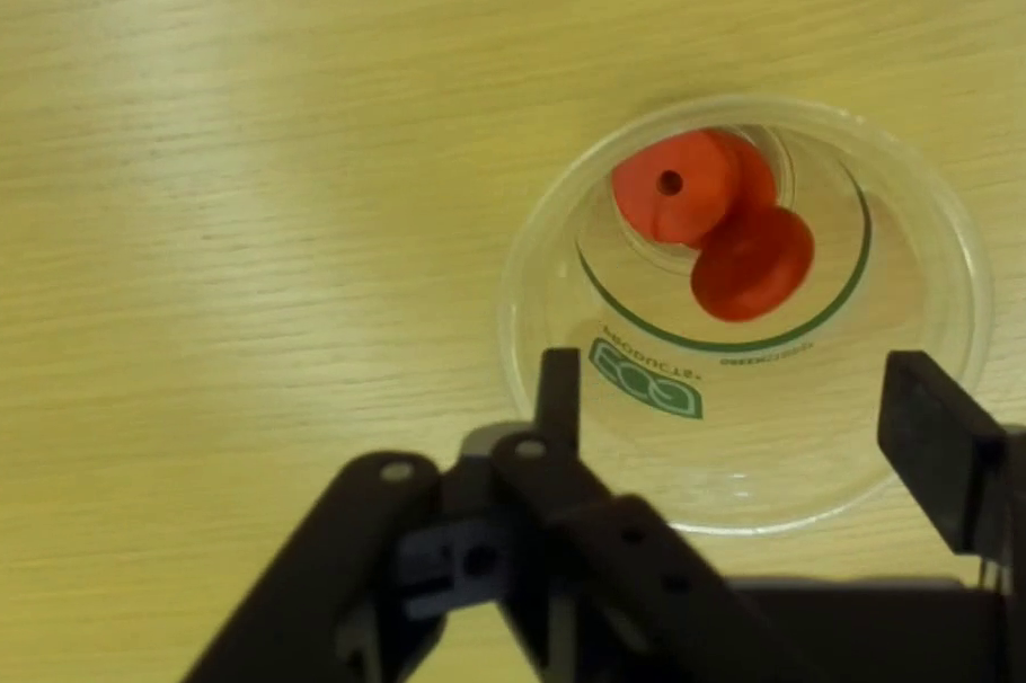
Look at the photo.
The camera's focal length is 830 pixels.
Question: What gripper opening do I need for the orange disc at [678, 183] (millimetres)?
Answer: 36 mm.

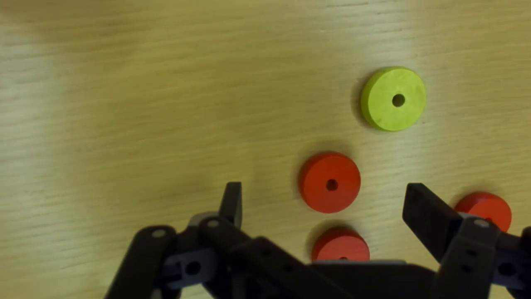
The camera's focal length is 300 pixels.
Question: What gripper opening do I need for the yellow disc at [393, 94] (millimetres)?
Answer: 37 mm.

